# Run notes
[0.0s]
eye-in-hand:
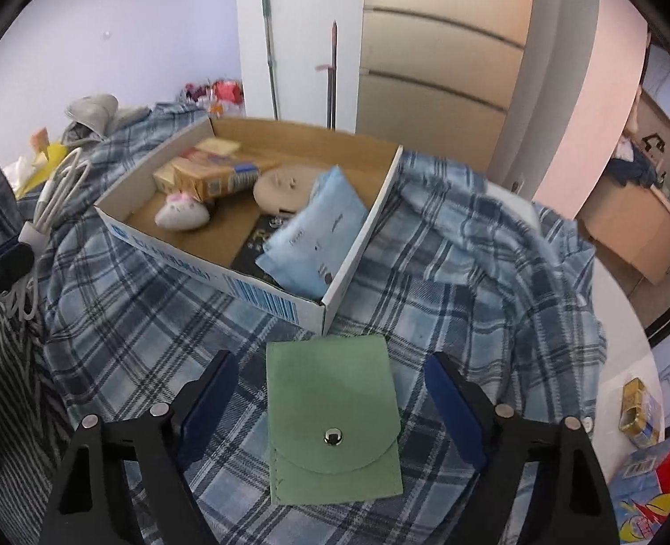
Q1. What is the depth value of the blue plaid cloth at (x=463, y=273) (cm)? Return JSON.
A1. {"value_cm": 19.1}

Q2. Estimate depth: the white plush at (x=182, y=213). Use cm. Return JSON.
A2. {"value_cm": 19.1}

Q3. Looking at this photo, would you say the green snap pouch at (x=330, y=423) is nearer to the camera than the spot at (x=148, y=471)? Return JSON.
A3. {"value": false}

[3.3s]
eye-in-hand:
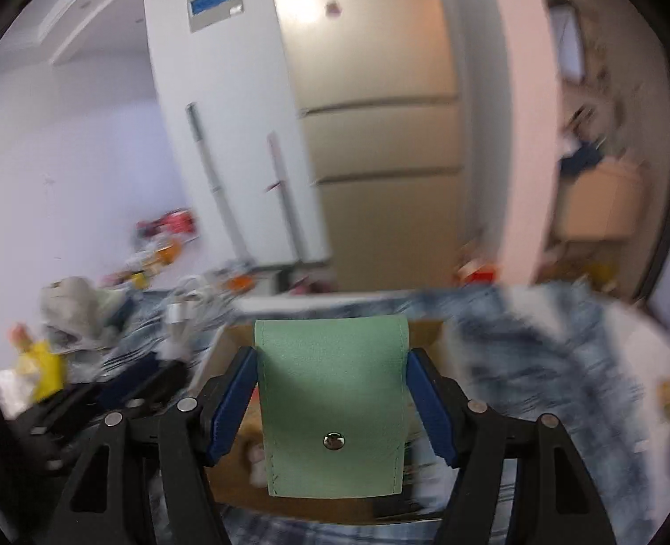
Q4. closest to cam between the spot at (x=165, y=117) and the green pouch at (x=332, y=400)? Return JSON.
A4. {"value": "green pouch at (x=332, y=400)"}

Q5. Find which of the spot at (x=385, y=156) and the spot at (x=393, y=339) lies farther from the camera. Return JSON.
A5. {"value": "spot at (x=385, y=156)"}

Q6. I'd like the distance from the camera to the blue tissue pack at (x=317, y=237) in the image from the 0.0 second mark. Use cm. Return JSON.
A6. {"value_cm": 14.3}

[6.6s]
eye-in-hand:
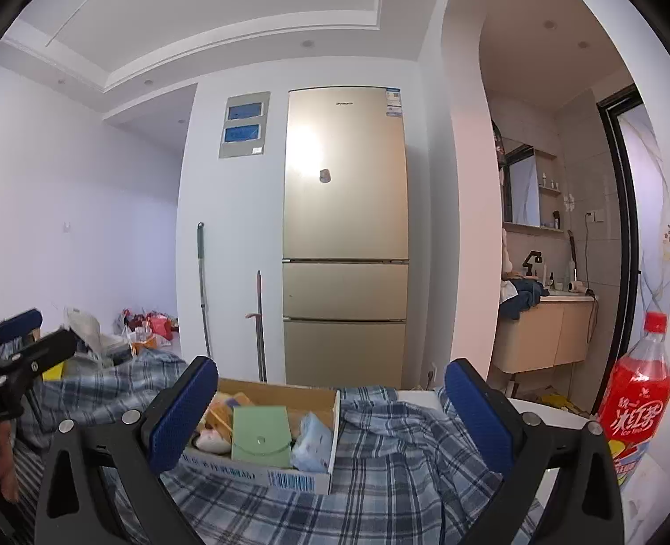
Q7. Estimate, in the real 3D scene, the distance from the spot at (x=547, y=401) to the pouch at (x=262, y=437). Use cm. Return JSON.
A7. {"value_cm": 209.5}

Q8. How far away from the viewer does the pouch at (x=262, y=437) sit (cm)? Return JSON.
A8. {"value_cm": 27.0}

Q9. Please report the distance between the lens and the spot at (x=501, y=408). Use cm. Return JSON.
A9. {"value_cm": 6.9}

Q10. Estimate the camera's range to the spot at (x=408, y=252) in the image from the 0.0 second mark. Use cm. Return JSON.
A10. {"value_cm": 21.1}

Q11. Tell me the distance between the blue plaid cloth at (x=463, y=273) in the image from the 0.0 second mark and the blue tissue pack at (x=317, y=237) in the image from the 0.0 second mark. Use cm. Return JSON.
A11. {"value_cm": 11.9}

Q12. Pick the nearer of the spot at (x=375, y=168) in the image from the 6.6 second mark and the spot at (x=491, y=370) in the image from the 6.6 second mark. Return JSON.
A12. {"value": "spot at (x=375, y=168) in the image from the 6.6 second mark"}

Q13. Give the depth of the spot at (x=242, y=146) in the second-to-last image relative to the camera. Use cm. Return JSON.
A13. {"value_cm": 132.5}

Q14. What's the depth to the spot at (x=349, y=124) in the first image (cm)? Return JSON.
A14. {"value_cm": 139.7}

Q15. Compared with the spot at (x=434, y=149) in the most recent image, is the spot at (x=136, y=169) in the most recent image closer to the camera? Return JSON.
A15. {"value": false}

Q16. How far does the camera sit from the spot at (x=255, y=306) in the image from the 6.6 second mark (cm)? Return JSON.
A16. {"value_cm": 167.2}

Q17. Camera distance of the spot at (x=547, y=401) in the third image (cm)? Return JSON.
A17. {"value_cm": 134.9}

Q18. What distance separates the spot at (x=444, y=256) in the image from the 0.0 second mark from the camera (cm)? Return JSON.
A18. {"value_cm": 20.9}

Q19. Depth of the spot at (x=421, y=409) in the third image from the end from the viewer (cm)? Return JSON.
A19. {"value_cm": 13.8}

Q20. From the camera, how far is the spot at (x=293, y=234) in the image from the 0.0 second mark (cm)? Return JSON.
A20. {"value_cm": 13.4}

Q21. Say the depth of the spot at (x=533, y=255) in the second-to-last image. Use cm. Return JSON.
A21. {"value_cm": 104.8}

